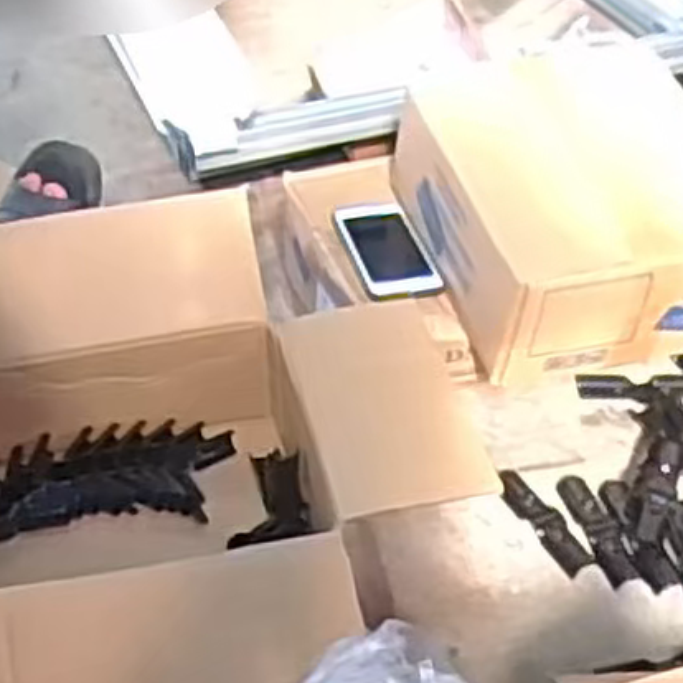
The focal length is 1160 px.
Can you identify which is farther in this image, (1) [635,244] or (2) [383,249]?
(2) [383,249]

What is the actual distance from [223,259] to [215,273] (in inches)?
0.59

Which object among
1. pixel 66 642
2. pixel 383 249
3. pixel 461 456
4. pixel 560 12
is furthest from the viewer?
pixel 560 12

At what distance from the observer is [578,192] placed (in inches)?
42.00

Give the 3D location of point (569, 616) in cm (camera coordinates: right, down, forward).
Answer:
(20.0, 24.2, 102.3)

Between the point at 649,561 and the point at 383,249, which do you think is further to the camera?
the point at 383,249

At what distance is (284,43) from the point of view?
1893 mm

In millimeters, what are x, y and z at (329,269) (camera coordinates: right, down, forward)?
(-13, -74, 1210)

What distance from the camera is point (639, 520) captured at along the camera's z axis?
108.5 cm

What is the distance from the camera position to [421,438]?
100.5 centimetres

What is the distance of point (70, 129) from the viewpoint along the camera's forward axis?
166.1 centimetres

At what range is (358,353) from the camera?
104.9cm

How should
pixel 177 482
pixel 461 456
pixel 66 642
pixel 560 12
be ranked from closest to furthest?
pixel 66 642
pixel 461 456
pixel 177 482
pixel 560 12

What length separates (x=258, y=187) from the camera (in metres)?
1.56

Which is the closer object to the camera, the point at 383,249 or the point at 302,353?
the point at 302,353

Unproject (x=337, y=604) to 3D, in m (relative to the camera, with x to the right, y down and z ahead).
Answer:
(-0.003, 0.203, 0.886)

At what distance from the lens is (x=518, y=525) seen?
1096mm

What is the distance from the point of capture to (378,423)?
39.78 inches

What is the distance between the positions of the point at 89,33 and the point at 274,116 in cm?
55.6

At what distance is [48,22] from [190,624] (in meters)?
1.28

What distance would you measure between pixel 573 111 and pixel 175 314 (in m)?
0.42

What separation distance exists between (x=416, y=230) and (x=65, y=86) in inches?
30.08

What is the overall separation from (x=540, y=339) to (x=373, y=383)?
0.16m
